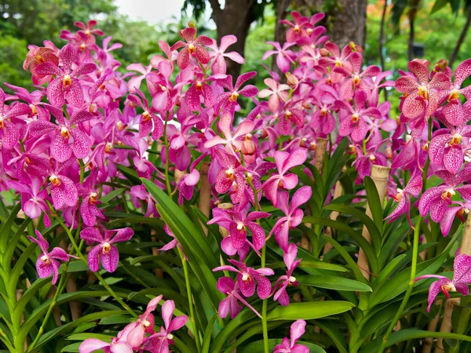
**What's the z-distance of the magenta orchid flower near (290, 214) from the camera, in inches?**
30.5 in

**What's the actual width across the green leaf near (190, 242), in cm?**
2.7 cm

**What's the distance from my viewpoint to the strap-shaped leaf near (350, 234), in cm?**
90.4 cm

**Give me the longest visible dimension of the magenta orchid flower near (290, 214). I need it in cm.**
6.3 cm

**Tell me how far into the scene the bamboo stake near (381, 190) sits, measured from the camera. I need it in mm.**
910 mm

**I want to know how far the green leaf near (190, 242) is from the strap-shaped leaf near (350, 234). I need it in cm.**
20.5 cm

